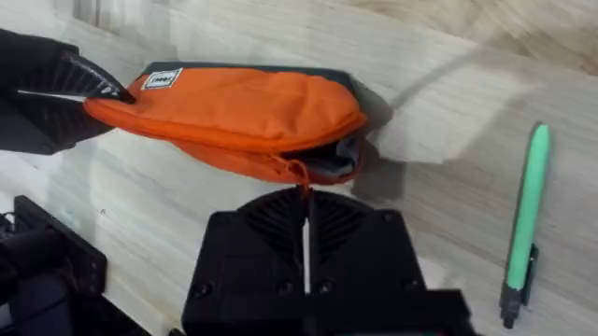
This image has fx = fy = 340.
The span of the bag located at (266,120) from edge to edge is 8.1 cm.
